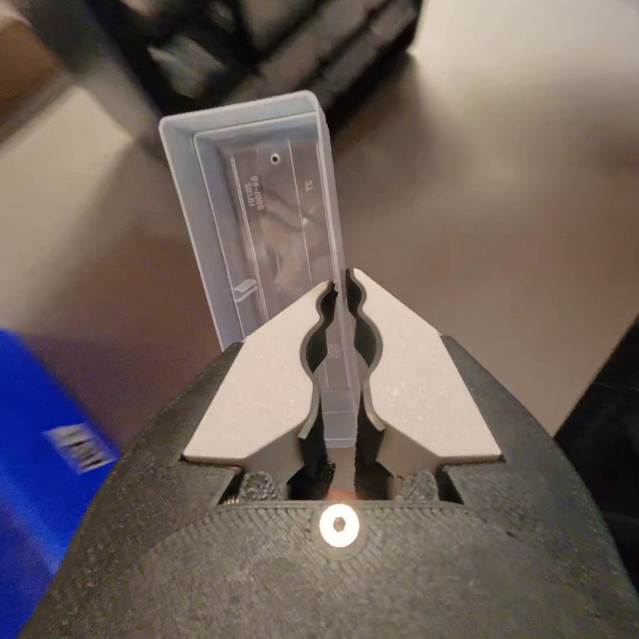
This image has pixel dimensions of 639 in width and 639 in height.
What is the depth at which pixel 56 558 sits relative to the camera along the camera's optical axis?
0.163 m

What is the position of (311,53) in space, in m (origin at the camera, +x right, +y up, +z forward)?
(-0.005, 0.192, 0.225)

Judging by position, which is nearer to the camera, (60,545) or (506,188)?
(60,545)

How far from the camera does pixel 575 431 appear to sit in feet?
1.109

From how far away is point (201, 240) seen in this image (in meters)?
0.141

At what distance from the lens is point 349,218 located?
0.964ft

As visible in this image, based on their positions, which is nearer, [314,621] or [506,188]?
[314,621]

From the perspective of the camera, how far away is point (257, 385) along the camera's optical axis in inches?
3.23

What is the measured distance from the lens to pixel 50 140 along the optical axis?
330 mm

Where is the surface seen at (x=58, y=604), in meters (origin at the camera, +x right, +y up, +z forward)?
(-0.038, -0.041, 0.049)

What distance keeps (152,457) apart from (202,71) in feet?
0.647

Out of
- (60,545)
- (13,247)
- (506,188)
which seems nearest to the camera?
(60,545)

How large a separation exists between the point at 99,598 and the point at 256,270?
13.3cm

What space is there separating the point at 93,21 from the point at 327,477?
28.7 centimetres

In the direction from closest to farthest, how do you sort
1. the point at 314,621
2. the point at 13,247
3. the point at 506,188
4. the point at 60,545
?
the point at 314,621, the point at 60,545, the point at 506,188, the point at 13,247

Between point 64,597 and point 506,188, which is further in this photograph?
point 506,188

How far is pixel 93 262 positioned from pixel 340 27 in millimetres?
287

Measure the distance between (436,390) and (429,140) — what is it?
307 mm

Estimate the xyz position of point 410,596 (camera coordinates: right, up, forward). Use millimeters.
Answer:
(13, -38, 43)

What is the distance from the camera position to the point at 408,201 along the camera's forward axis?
0.293 meters

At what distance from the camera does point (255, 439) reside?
69 millimetres

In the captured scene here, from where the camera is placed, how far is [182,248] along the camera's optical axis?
0.301m

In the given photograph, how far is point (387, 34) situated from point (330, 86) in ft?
0.242
